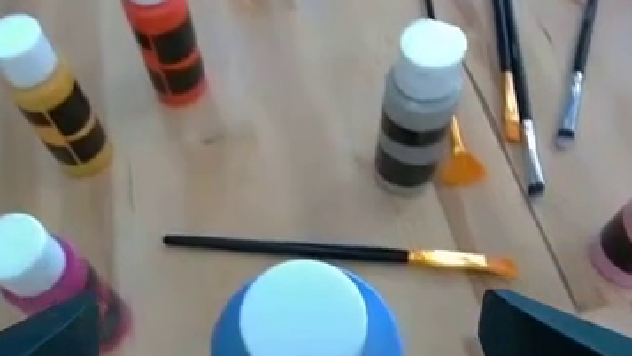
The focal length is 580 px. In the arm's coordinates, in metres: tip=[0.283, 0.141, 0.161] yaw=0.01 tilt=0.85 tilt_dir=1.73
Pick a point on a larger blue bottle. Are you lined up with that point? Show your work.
Larger blue bottle: pixel (305, 342)
Going straight down, the gripper lands at: (311, 335)
Gap right in the picture ~ -0.001 m
Gap up in the picture ~ -0.001 m
Picture right, in the arm's axes = (cos(yaw), sin(yaw)) = (cos(0.01), sin(0.01)) = (1.000, 0.010)
Picture up, in the arm's axes = (-sin(yaw), cos(yaw)) = (-0.010, 1.000)
Move = gap right * picture right + gap up * picture up = -0.001 * (1.000, 0.010) + (-0.001) * (-0.010, 1.000) = (-0.001, -0.001) m
New position = tip + move = (0.283, 0.141) + (-0.001, -0.001) = (0.282, 0.140) m
Length of the move = sqrt((-0.001)**2 + (-0.001)**2) = 0.001 m
Lined up (within 0.02 m)? 0.001 < 0.02, so yes
